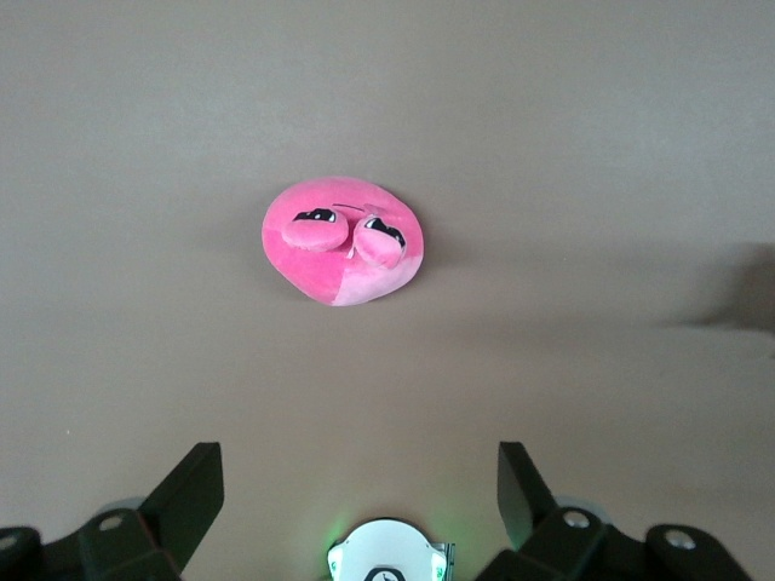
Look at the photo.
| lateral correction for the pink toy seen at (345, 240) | left |
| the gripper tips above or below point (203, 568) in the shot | above |
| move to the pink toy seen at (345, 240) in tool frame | left 0.033 m / up 0.090 m / forward 0.288 m |
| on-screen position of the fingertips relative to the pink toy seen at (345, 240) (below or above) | below |
